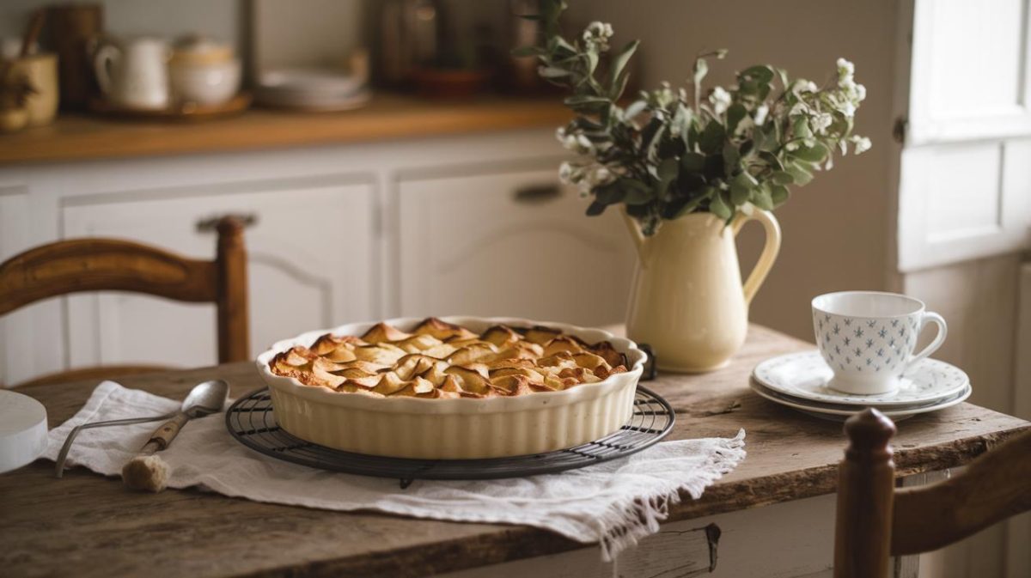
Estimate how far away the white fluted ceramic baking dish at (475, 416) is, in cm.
174.0
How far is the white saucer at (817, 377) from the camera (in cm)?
193.9
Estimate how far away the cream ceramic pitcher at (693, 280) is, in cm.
200.5
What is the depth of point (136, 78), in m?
2.92
